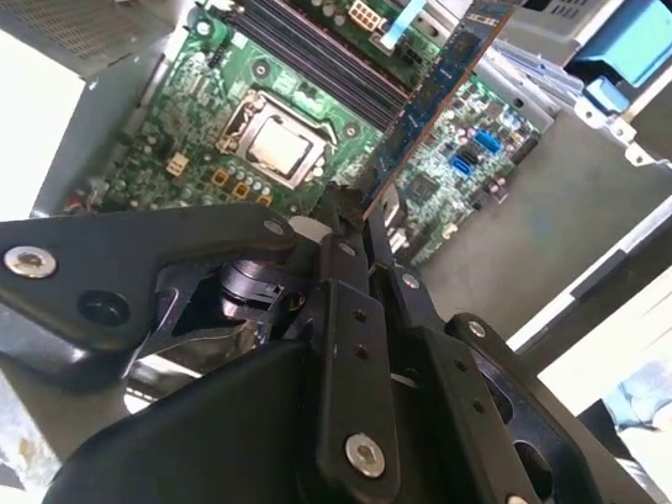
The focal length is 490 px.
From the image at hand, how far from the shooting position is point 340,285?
0.331ft

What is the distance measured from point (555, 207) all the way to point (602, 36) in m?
0.14

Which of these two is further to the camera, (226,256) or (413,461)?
(226,256)

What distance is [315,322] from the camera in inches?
3.63

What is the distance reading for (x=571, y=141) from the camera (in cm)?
33.3

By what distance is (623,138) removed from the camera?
211 mm

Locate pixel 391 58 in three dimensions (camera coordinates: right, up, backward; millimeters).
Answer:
(37, 129, -321)

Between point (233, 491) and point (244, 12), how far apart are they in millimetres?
302

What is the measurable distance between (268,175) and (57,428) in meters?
0.31

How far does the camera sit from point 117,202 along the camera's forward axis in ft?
1.21

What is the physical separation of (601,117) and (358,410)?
192mm

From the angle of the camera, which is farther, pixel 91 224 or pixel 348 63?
pixel 348 63

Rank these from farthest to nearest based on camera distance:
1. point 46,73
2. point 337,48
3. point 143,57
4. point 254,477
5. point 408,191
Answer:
point 408,191 > point 337,48 > point 143,57 > point 46,73 > point 254,477

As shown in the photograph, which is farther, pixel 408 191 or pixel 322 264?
pixel 408 191

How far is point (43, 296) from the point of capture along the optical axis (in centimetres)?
6.4

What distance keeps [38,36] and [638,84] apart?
0.24 m

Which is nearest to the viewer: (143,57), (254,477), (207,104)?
(254,477)

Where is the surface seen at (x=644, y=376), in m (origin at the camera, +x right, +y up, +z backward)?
(0.523, -0.211, -0.828)

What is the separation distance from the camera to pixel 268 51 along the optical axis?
313mm

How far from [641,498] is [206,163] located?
329 mm

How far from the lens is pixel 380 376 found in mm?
80

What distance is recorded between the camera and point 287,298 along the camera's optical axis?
111mm

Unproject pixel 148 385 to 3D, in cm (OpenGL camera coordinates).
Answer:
(-10.5, -7.5, -27.4)
